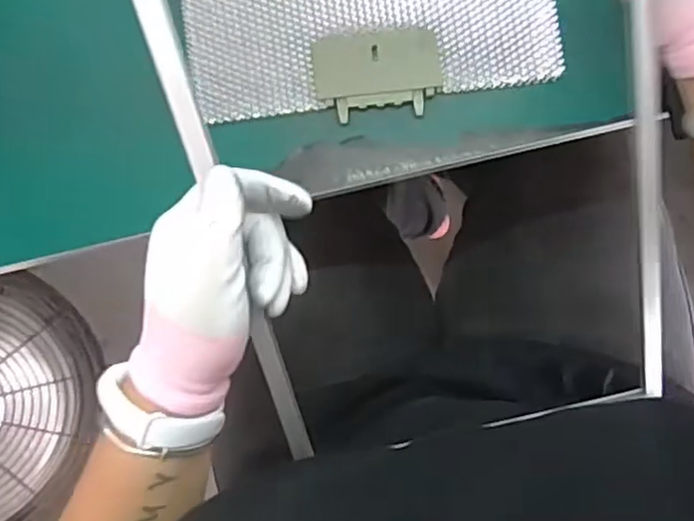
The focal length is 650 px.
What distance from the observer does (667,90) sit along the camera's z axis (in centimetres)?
33.7

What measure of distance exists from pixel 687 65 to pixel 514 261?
299mm

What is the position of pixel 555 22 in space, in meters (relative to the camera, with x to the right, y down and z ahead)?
(0.144, -0.163, 0.426)

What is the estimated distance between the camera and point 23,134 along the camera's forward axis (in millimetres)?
506

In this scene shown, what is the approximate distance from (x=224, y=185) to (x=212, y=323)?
7.0cm

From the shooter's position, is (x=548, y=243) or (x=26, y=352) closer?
(x=548, y=243)

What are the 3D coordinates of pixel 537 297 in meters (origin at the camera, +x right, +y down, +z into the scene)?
(0.177, 0.033, 0.576)

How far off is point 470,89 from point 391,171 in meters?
0.079

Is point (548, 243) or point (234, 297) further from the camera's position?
point (548, 243)

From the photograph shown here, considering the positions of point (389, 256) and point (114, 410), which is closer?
point (114, 410)

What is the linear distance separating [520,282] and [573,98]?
0.208m

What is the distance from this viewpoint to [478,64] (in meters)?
0.437

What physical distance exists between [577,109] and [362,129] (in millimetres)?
147

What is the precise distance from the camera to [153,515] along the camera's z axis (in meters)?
0.378

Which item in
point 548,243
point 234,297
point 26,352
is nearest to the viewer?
point 234,297

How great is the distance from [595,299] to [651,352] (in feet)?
0.453

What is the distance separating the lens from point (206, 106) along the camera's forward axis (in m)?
0.449

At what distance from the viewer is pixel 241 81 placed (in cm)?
45.2

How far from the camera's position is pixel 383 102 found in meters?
0.445

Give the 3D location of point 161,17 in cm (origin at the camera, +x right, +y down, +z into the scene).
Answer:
(-8.0, -11.0, 30.4)

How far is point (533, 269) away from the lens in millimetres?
589

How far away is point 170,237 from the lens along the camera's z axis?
35.0 cm

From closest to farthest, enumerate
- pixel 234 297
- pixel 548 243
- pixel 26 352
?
1. pixel 234 297
2. pixel 548 243
3. pixel 26 352
